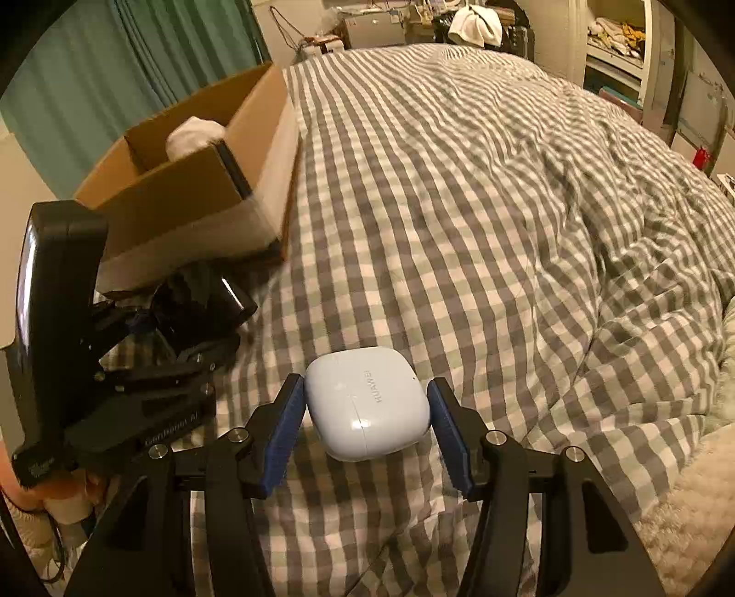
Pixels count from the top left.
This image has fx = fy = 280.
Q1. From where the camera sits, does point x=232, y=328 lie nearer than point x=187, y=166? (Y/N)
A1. N.

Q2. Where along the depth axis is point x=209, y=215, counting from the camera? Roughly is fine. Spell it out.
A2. Six inches.

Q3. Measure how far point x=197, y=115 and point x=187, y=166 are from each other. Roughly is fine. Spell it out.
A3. Eight inches.

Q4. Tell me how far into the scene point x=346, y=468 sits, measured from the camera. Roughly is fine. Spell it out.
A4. Six inches.

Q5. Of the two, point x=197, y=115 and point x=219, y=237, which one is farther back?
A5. Point x=197, y=115.

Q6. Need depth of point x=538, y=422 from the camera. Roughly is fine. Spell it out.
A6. Five inches.

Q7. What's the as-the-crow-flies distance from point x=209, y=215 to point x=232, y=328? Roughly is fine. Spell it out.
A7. Three inches.

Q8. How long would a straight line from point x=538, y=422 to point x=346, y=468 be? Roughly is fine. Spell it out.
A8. Five inches.

